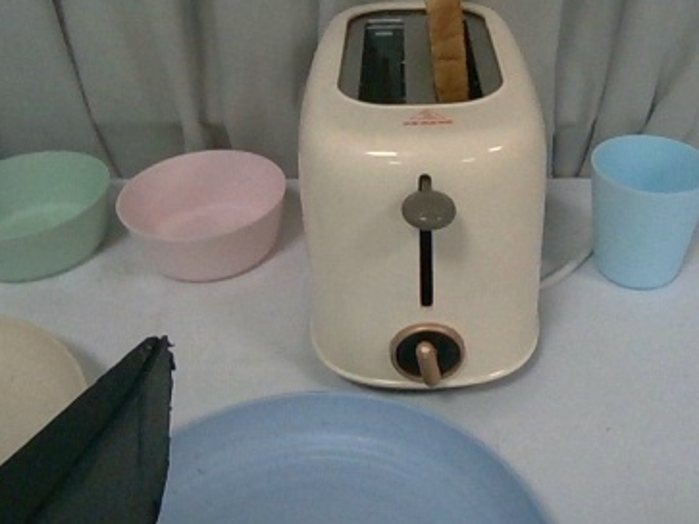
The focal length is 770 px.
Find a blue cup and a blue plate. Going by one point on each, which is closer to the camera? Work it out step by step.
Blue cup: at (663, 197), depth: about 45.5 cm
Blue plate: at (324, 505), depth: about 36.3 cm
Depths: 36.3 < 45.5
Closer to the camera: blue plate
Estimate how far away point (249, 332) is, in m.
0.479
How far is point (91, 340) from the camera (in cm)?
47.7
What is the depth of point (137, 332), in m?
0.482
